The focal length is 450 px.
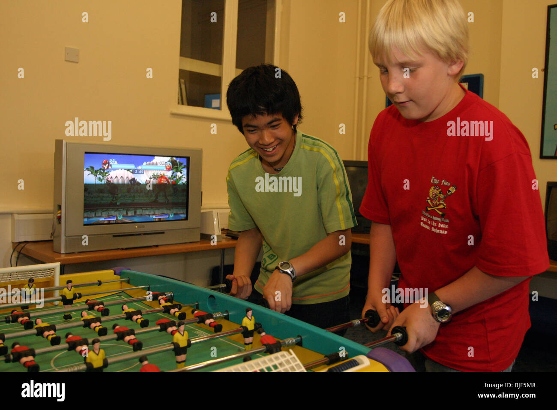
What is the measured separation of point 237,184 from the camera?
1.66 metres

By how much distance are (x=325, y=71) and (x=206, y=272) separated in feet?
7.68

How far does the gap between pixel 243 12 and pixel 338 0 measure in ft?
3.83

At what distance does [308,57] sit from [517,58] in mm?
1837

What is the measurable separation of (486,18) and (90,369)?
3.91 m

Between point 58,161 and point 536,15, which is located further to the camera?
point 536,15

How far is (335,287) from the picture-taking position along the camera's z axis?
161 centimetres

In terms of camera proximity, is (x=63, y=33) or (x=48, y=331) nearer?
(x=48, y=331)

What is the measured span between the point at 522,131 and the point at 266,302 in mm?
2794

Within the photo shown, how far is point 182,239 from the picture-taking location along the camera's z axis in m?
3.07

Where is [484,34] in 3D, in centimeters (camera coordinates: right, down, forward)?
(169, -139, 369)

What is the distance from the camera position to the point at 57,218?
2.55 meters

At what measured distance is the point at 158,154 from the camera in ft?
9.56

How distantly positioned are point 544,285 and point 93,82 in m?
3.49

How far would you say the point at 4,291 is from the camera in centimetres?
146

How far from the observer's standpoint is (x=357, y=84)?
4.54 metres

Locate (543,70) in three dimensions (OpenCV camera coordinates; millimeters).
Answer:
(1878, -950, 3197)

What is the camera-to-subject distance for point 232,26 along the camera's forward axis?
3811 millimetres

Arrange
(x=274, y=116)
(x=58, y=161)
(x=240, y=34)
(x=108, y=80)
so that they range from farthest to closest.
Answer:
(x=240, y=34) > (x=108, y=80) > (x=58, y=161) > (x=274, y=116)

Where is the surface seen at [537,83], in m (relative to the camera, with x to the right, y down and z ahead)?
(1.85, -0.87, 3.23)

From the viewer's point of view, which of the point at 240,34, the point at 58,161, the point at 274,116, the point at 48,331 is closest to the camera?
the point at 48,331

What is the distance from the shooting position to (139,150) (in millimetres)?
2812

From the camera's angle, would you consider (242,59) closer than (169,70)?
No
